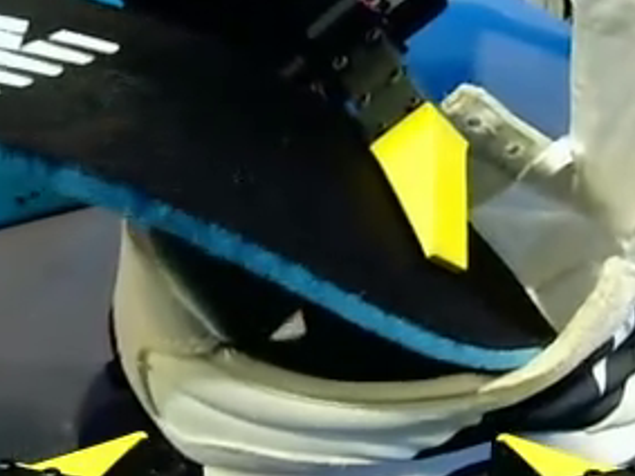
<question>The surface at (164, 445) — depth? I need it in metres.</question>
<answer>0.18 metres</answer>
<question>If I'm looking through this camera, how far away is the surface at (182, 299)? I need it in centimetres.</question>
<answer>10 centimetres</answer>
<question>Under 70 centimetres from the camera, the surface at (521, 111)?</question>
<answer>yes</answer>
